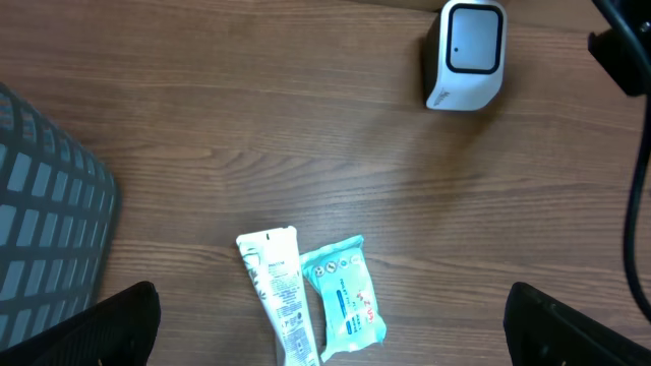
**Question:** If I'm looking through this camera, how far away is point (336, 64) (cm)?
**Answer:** I'd estimate 47 centimeters.

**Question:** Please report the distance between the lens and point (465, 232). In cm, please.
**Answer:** About 44 centimeters from the camera.

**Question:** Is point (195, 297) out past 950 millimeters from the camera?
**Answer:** no

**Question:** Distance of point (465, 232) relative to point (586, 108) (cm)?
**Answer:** They're about 29 centimeters apart.

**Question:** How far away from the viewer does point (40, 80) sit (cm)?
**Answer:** Roughly 43 centimeters.

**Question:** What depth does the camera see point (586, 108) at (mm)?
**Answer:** The camera is 501 millimeters from point (586, 108).

